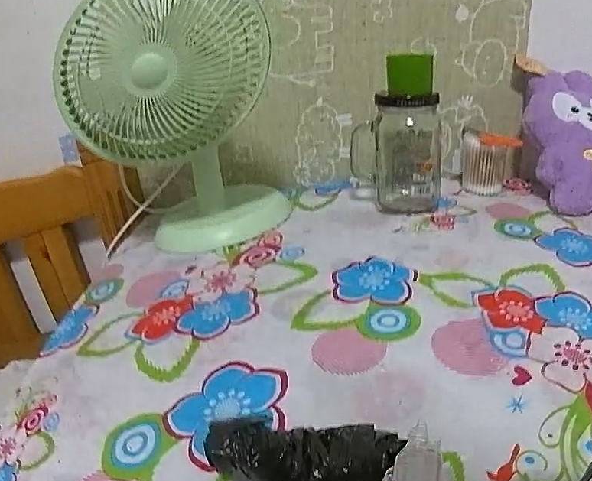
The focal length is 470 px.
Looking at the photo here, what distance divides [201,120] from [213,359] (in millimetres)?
231

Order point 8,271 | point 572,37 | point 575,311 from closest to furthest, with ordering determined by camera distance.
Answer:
point 575,311 < point 572,37 < point 8,271

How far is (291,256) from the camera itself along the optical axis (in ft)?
1.562

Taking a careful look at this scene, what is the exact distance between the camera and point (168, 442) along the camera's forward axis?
272 mm

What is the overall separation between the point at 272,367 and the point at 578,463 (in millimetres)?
210

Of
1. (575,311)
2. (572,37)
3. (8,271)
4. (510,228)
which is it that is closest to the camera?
(575,311)

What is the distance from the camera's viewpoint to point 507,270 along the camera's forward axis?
397 millimetres

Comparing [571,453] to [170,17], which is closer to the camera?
[571,453]

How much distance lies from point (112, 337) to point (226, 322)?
0.110 meters

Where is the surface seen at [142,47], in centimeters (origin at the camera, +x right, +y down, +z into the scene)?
(-14.6, -18.4, 39.4)

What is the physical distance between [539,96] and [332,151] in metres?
0.290

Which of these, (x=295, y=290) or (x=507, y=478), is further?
(x=295, y=290)

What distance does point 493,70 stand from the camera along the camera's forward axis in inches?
23.28

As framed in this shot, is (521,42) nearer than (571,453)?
No

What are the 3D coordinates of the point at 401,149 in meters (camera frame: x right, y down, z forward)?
(0.110, -0.104, 0.509)

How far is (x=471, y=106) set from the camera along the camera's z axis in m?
0.616

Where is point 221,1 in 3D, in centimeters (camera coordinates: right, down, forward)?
(-7.9, -22.4, 39.4)

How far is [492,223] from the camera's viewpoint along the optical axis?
0.495 m

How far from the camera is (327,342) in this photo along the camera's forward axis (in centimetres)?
33.7

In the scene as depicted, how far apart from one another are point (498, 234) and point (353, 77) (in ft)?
0.978

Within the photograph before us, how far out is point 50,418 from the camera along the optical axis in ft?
1.022

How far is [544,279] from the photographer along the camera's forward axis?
37.6 centimetres

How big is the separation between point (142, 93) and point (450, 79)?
1.318ft
